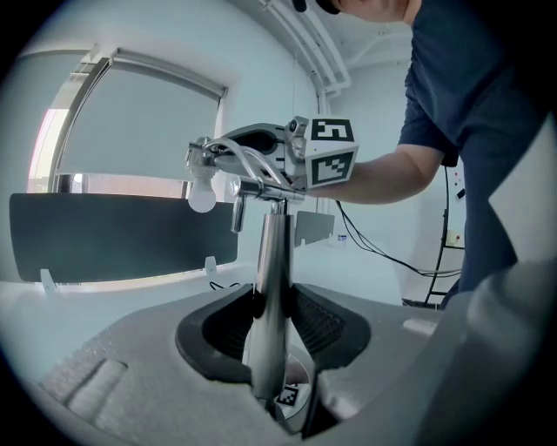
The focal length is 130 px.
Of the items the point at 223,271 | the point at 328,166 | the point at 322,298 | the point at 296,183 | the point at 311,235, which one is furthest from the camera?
the point at 311,235

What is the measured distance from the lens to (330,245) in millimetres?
1064

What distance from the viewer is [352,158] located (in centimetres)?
14.2

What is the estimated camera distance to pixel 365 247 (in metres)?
1.08

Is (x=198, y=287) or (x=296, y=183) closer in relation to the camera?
(x=296, y=183)

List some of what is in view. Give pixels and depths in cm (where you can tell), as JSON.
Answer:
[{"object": "bare bulb", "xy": [201, 196]}, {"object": "upright stem", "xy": [271, 260], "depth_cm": 9.9}]

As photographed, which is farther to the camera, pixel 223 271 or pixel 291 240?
pixel 223 271

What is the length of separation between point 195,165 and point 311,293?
20.6 cm

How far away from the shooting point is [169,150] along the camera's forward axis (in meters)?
0.47

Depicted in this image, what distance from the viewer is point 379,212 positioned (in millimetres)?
1163

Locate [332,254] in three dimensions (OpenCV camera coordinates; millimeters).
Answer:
(375, 234, 861)

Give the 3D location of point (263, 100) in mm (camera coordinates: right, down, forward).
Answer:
(-98, -796, 681)

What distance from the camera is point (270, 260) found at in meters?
0.10

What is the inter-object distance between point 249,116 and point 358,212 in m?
1.32

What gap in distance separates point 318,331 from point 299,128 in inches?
8.39

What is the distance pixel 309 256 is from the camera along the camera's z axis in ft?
2.56

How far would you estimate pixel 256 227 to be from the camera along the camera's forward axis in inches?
28.59

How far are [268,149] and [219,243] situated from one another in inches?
15.09
